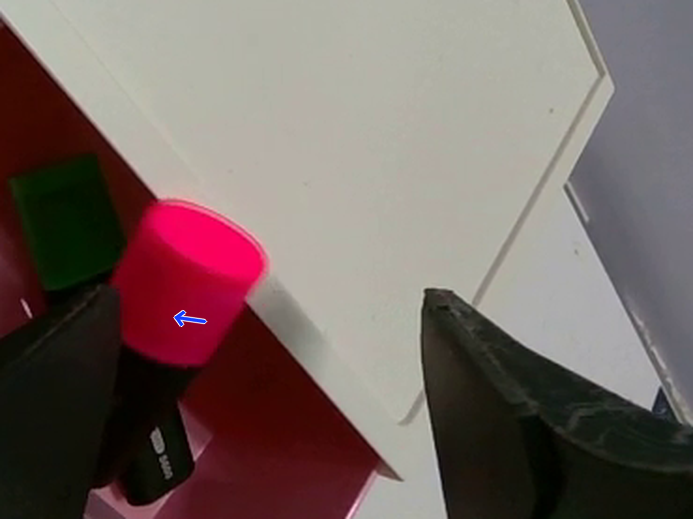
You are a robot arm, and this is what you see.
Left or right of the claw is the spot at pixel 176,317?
left
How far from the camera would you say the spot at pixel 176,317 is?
approximately 14.6 centimeters
